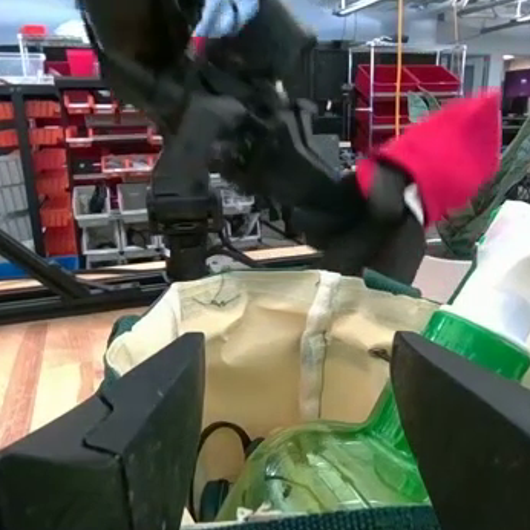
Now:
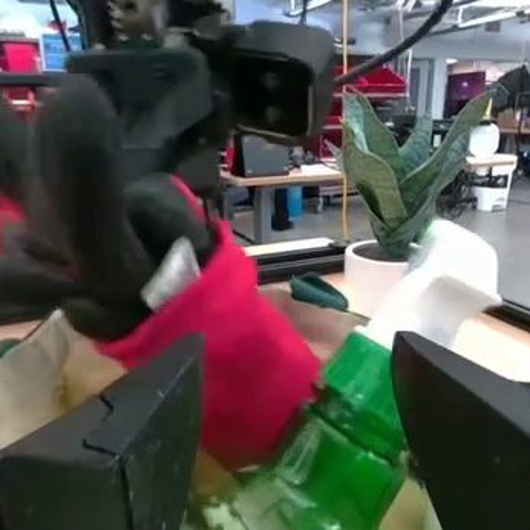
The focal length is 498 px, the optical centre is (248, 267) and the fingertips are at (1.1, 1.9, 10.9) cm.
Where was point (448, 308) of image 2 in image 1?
out of view
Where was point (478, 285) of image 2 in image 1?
out of view
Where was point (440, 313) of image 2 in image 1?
[527, 290]
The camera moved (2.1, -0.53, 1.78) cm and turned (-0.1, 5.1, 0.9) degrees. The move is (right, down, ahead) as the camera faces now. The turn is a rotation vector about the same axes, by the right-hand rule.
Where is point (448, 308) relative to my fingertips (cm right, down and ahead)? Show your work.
In image 1: out of view, so can't triangulate
Estimated depth: about 15.7 cm
Right of the camera = (x - centre x) * depth / focal length = (448 - 248) * 15.7 / 498 = 6.3 cm
Down from the camera = (y - centre y) * depth / focal length = (308 - 267) * 15.7 / 498 = 1.3 cm
Offset = (right, down, depth) - fingertips = (6.3, 1.3, 15.7) - (1.1, 1.9, 10.9) = (5.2, -0.6, 4.8) cm
Between the fingers? no
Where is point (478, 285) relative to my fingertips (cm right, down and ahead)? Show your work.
In image 1: out of view, so can't triangulate
Estimated depth: about 15.4 cm
Right of the camera = (x - centre x) * depth / focal length = (478 - 248) * 15.4 / 498 = 7.1 cm
Down from the camera = (y - centre y) * depth / focal length = (285 - 267) * 15.4 / 498 = 0.6 cm
Offset = (right, down, depth) - fingertips = (7.1, 0.6, 15.4) - (1.1, 1.9, 10.9) = (6.0, -1.3, 4.5) cm
Between the fingers? no
